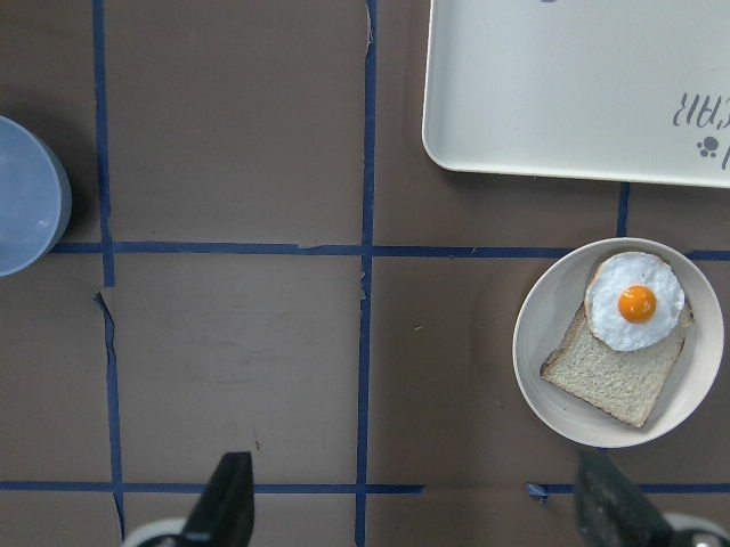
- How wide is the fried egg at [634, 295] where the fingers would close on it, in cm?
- approximately 9.1 centimetres
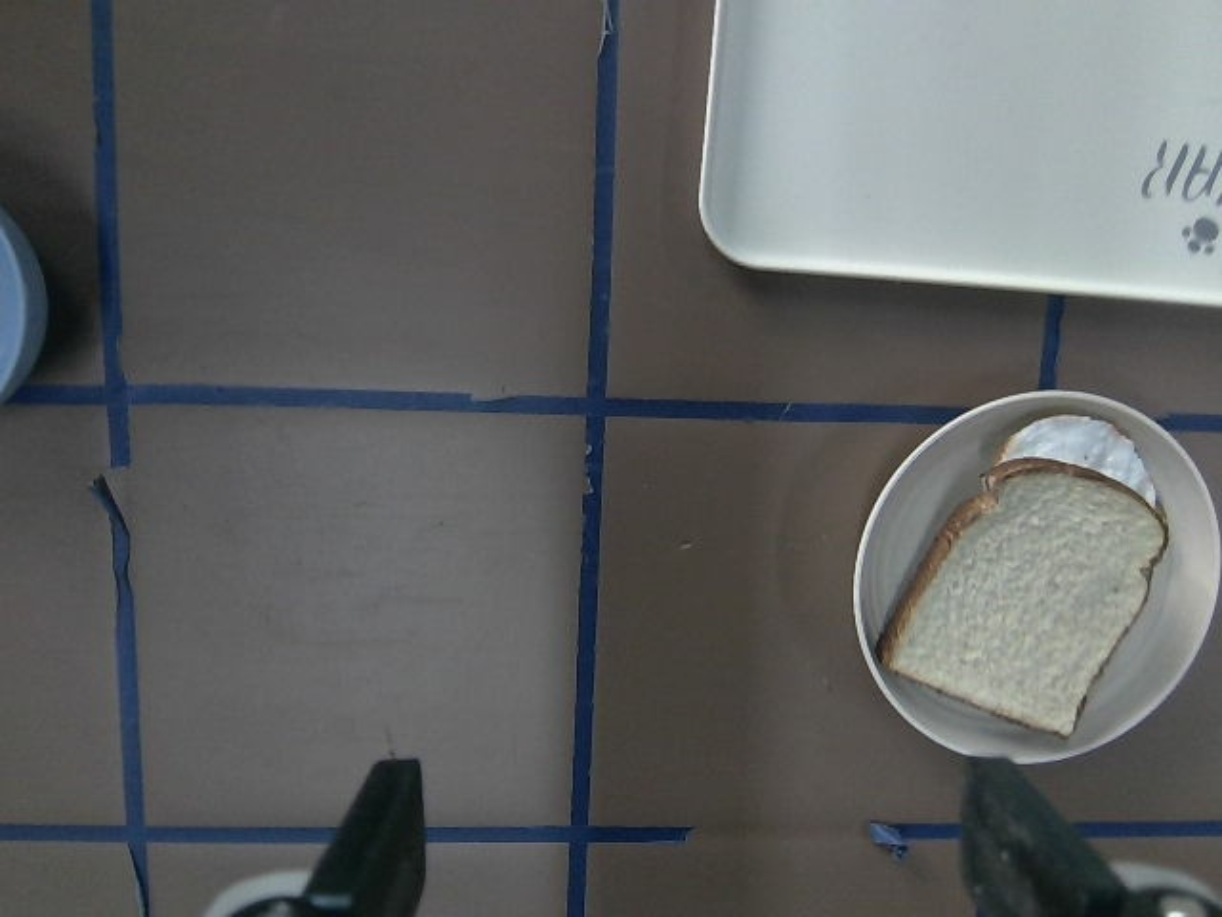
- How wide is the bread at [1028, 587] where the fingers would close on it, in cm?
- approximately 10.9 centimetres
